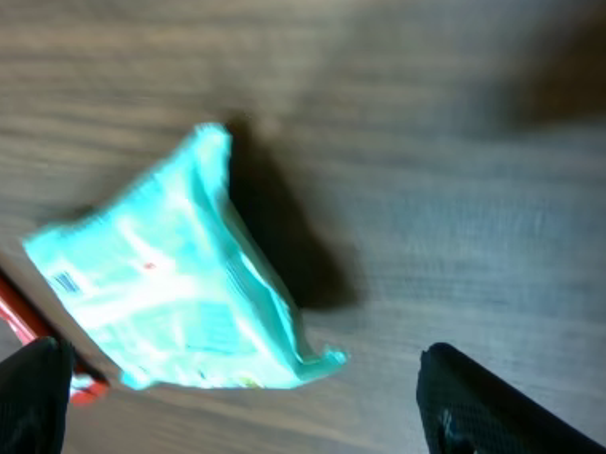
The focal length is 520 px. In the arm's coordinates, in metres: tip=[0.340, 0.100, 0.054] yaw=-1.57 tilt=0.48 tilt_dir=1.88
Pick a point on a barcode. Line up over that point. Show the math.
Barcode: pixel (62, 277)
Going straight down, the gripper lands at: (348, 200)
Gap right in the picture ≈ -0.098 m
Gap up in the picture ≈ -0.054 m
Picture right, in the arm's axes = (cos(yaw), sin(yaw)) = (cos(-1.57), sin(-1.57)) = (0.001, -1.000)
Picture up, in the arm's axes = (-sin(yaw), cos(yaw)) = (1.000, 0.001)
Move = gap right × picture right + gap up × picture up = -0.098 × (0.001, -1.000) + (-0.054) × (1.000, 0.001) = (-0.054, 0.098) m
New position = tip + move = (0.340, 0.100) + (-0.054, 0.098) = (0.286, 0.198) m
Length of the move = √((-0.054)² + 0.098²) = 0.112 m
Lined up before the move (within 0.02 m)? 0.112 ≥ 0.02, so no
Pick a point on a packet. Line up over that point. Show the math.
Packet: pixel (165, 282)
Going straight down, the gripper lands at: (348, 200)
Gap right in the picture ≈ -0.049 m
Gap up in the picture ≈ -0.033 m
Picture right, in the arm's axes = (cos(yaw), sin(yaw)) = (cos(-1.57), sin(-1.57)) = (0.001, -1.000)
Picture up, in the arm's axes = (-sin(yaw), cos(yaw)) = (1.000, 0.001)
Move = gap right × picture right + gap up × picture up = -0.049 × (0.001, -1.000) + (-0.033) × (1.000, 0.001) = (-0.033, 0.049) m
New position = tip + move = (0.340, 0.100) + (-0.033, 0.049) = (0.307, 0.149) m
Length of the move = √((-0.033)² + 0.049²) = 0.059 m
Lined up before the move (within 0.02 m)? 0.059 ≥ 0.02, so no
